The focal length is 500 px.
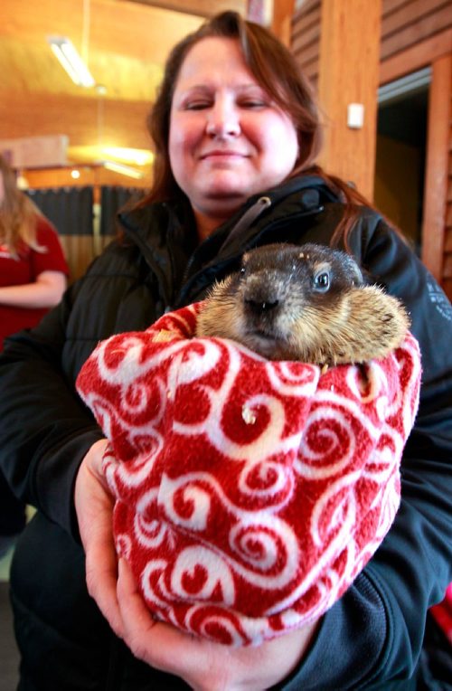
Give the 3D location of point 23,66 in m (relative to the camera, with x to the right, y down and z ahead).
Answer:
(-3.08, -4.25, 7.68)

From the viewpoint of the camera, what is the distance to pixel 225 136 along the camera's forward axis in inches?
44.3

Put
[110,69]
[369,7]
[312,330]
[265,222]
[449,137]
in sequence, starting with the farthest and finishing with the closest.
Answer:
1. [110,69]
2. [449,137]
3. [369,7]
4. [265,222]
5. [312,330]

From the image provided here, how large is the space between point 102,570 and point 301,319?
0.42 metres

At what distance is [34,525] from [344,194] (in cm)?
101

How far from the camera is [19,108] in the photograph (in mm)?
8289

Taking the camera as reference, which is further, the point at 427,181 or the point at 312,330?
the point at 427,181

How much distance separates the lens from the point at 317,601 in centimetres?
49

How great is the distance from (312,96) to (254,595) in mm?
1144

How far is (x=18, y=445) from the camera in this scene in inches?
38.4

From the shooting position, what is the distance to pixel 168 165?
1.42 meters

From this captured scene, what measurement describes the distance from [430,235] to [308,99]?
3.13 meters

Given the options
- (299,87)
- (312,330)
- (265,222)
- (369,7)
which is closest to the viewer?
(312,330)

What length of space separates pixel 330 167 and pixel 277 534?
117 inches

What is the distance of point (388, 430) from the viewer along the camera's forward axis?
1.78 ft

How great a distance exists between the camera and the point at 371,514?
53 cm

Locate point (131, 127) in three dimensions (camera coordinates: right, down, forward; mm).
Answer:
(-1697, -3905, 9055)

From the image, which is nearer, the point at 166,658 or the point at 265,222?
the point at 166,658

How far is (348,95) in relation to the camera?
3.15m

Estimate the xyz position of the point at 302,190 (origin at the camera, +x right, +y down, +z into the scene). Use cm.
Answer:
(15, -31, 101)

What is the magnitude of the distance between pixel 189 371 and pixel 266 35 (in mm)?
1009

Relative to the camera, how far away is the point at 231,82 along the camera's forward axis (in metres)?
1.13

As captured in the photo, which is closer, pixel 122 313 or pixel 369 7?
pixel 122 313
